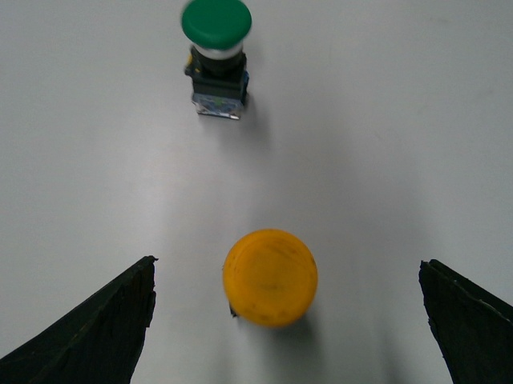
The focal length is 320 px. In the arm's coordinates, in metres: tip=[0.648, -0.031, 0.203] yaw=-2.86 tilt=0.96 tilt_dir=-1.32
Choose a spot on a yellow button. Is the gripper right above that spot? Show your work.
Yellow button: pixel (270, 277)
Spot straight below the gripper: (274, 279)
Offset right in the picture: about -0.002 m
Offset up in the picture: about 0.001 m
Picture right, in the arm's axes = (cos(yaw), sin(yaw)) = (cos(-2.86), sin(-2.86)) = (-0.961, -0.278)
Picture up, in the arm's axes = (-sin(yaw), cos(yaw)) = (0.278, -0.961)
Move = offset right * picture right + offset up * picture up = -0.002 * (-0.961, -0.278) + 0.001 * (0.278, -0.961) = (0.002, 0.000) m
Goal = tip + move = (0.648, -0.031) + (0.002, 0.000) = (0.650, -0.031) m
Distance to move = sqrt(0.002^2 + 0.000^2) = 0.002 m
Lined up (within 0.02 m)? 0.002 < 0.02, so yes
